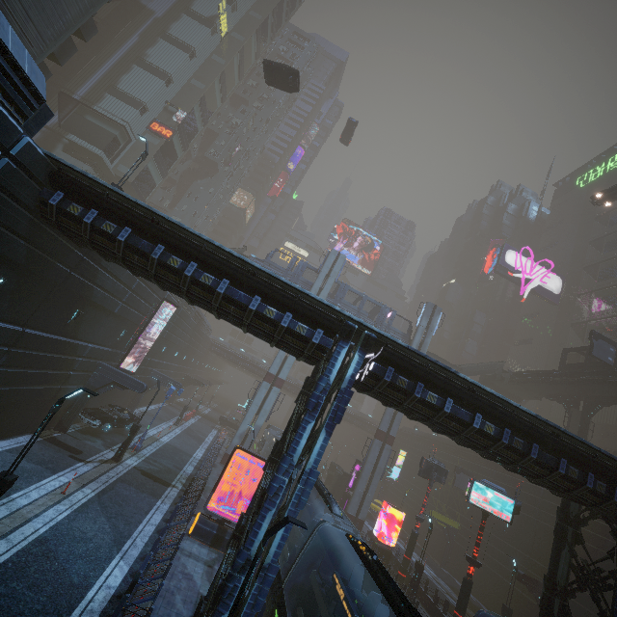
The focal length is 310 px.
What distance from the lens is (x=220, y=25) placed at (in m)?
47.2

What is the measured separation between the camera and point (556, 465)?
12.4 metres

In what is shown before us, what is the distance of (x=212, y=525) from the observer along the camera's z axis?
54.3 ft

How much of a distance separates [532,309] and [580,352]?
3249 centimetres

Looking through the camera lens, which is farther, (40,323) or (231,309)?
(40,323)

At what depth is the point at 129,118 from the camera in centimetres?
4012

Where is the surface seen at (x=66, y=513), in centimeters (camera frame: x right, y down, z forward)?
(-1049, 887, 1335)

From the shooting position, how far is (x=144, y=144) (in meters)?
42.9

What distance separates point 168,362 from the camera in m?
38.5

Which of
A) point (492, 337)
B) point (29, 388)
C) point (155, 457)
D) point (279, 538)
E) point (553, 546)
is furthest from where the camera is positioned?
point (492, 337)

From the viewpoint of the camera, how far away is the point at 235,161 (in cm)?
6438

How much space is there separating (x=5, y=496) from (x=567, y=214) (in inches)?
3681

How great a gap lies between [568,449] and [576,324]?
178ft

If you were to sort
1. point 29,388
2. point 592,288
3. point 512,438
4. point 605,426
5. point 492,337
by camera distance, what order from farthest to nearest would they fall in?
point 492,337 → point 592,288 → point 605,426 → point 29,388 → point 512,438

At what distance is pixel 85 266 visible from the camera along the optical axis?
15406 mm

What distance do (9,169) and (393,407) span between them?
52.6ft

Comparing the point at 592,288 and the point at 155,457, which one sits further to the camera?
the point at 592,288

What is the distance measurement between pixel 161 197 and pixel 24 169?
57282 millimetres

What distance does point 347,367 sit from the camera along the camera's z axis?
39.3 ft

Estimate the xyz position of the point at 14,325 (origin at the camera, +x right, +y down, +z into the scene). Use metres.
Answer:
(-12.89, 0.74, 13.55)

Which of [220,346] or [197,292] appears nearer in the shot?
[197,292]

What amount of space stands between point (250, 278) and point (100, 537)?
12.7 metres

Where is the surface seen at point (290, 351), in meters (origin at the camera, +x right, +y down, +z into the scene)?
(-0.73, 1.77, 12.70)
